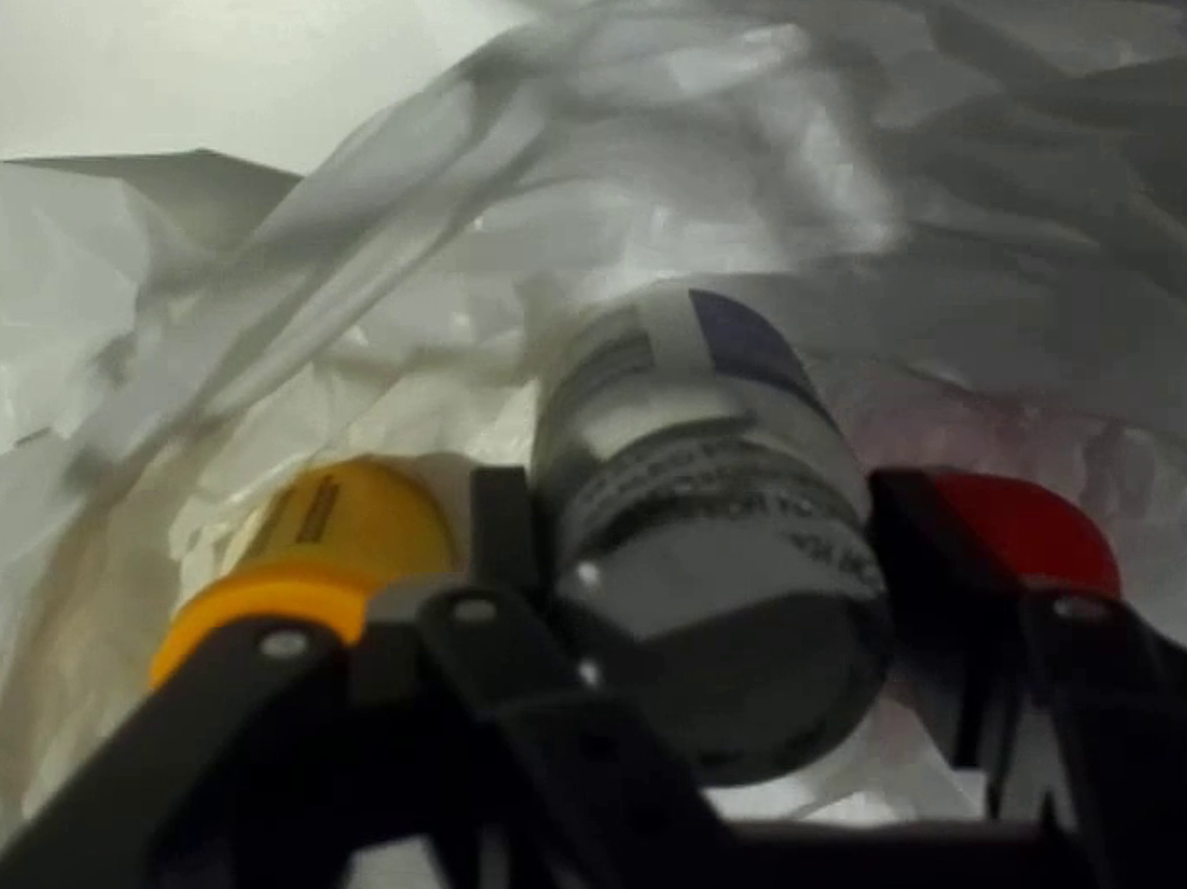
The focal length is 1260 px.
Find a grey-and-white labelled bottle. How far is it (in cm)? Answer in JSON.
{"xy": [709, 454], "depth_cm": 14.7}
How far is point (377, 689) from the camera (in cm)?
11.9
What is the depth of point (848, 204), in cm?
21.5
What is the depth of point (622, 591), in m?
0.143
